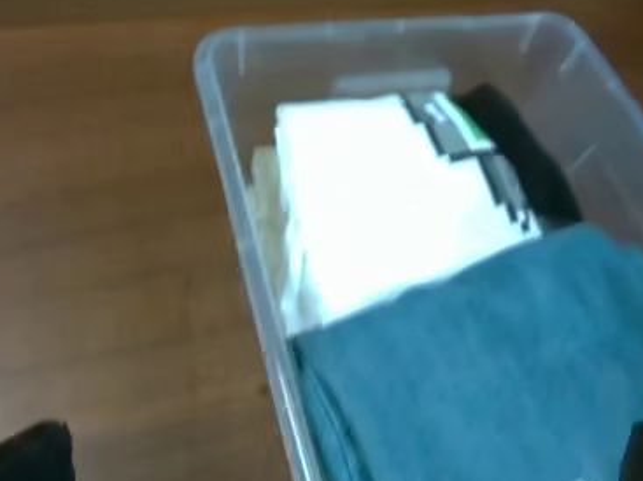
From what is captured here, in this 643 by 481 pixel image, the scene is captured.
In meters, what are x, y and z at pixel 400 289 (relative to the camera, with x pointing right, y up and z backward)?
(0.043, -0.027, -0.305)

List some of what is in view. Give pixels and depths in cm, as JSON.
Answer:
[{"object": "folded blue cloth", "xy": [526, 389], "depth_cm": 26.2}]

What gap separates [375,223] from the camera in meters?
0.328

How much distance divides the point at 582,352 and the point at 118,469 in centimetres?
26.6

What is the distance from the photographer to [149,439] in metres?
0.344

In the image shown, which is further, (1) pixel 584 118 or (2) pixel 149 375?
(1) pixel 584 118

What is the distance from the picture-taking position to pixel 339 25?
0.374 m

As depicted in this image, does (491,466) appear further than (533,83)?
No

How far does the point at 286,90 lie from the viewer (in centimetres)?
39.1

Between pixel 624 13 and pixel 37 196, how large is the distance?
691 millimetres

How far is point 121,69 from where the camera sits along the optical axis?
1.703 feet

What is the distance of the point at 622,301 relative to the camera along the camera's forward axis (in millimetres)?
290

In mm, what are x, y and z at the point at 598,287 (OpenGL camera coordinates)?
(147, -25, -293)

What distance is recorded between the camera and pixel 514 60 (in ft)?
1.418

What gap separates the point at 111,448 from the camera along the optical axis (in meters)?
0.340

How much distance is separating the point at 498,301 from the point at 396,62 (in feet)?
0.671

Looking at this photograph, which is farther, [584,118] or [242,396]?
[584,118]

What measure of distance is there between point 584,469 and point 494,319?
7.7 centimetres
